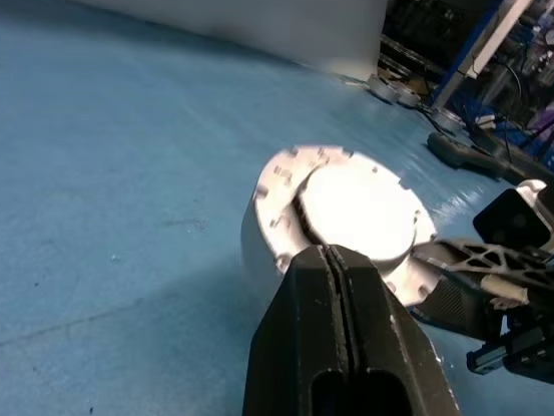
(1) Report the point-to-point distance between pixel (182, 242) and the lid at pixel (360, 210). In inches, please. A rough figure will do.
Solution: 5 inches
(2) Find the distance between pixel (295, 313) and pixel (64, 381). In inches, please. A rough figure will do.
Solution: Around 5 inches, point to point.
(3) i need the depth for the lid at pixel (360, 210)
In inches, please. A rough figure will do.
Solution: The depth is 6 inches.
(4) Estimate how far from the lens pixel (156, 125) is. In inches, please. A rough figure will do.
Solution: Its depth is about 13 inches.
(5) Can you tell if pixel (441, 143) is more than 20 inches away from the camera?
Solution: Yes
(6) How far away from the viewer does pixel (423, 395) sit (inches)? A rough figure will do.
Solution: Somewhere near 2 inches.
